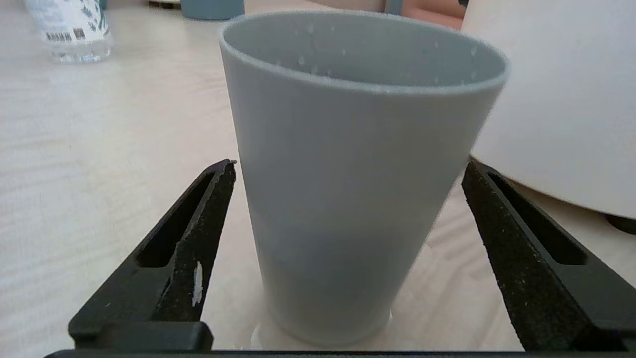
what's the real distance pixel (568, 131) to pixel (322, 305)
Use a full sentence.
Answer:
The distance from pixel (568, 131) to pixel (322, 305) is 180 millimeters.
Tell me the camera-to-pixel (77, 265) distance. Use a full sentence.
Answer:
Pixel (77, 265) sits 173 millimeters from the camera.
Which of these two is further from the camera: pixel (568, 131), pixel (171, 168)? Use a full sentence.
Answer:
Of the pair pixel (568, 131) and pixel (171, 168), the one farther out is pixel (171, 168).
